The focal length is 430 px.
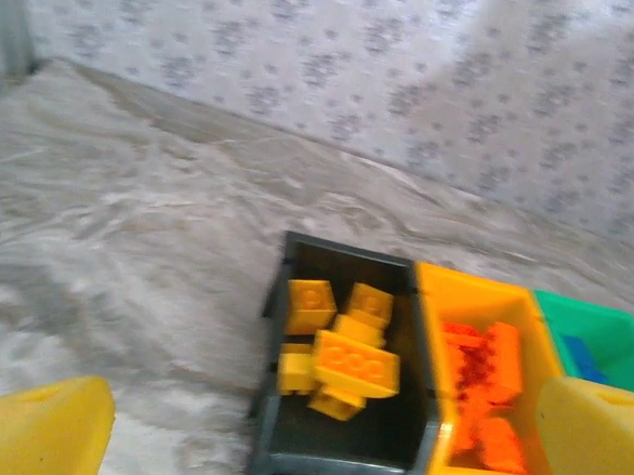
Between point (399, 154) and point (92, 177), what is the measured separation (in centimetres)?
39.4

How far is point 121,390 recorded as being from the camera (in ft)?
0.998

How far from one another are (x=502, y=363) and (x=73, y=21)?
61.3cm

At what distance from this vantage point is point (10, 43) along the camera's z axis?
52.0cm

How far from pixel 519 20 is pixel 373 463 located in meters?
0.482

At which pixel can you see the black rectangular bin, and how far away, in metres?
(328, 472), 0.275 metres

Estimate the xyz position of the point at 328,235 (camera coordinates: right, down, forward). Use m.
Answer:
(0.013, -0.002, 0.481)

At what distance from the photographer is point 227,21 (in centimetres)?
50.5

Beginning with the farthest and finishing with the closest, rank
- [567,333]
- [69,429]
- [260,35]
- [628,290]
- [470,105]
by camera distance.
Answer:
[628,290], [470,105], [260,35], [567,333], [69,429]

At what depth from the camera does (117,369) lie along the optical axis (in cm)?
31.3

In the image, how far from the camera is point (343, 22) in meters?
0.494

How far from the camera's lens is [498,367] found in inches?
13.87

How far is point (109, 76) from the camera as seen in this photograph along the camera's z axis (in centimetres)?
55.9

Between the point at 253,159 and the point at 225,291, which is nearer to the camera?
the point at 225,291

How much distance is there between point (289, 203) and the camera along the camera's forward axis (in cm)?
49.6

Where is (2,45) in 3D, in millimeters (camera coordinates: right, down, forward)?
(-383, -233, 515)

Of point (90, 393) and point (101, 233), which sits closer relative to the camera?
point (90, 393)

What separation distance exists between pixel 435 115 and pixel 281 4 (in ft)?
0.774
